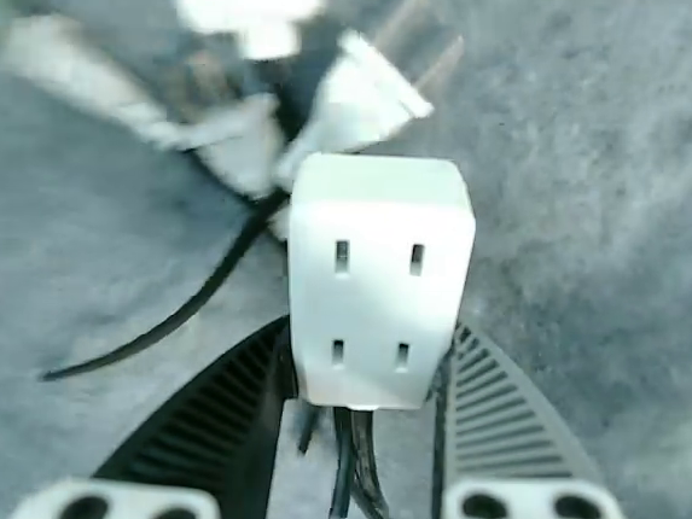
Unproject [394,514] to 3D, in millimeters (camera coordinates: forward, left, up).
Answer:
(207, -18, -97)

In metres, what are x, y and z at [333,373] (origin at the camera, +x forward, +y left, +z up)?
(0.123, 0.003, -0.026)

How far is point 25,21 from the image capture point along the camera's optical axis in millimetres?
149

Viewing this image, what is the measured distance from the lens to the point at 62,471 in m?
0.210

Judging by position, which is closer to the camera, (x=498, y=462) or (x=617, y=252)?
(x=498, y=462)

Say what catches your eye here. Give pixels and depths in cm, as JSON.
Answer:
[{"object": "gray mat", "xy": [606, 208], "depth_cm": 15.8}, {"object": "block", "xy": [377, 289], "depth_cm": 10.7}, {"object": "white plug", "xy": [360, 94], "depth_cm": 14.3}]

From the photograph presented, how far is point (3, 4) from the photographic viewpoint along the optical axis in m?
0.147

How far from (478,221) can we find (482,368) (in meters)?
0.063

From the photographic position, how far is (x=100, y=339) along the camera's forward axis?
18.6 centimetres

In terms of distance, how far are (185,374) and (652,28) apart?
0.174m

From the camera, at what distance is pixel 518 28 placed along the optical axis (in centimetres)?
14.1

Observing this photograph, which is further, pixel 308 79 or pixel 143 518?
pixel 308 79

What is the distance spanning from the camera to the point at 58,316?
18.4cm

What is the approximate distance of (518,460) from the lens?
0.281 ft

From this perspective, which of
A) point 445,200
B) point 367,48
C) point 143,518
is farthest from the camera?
point 367,48

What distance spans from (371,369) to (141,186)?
9.3 centimetres

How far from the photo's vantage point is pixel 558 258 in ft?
0.542

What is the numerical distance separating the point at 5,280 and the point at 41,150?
4.8cm
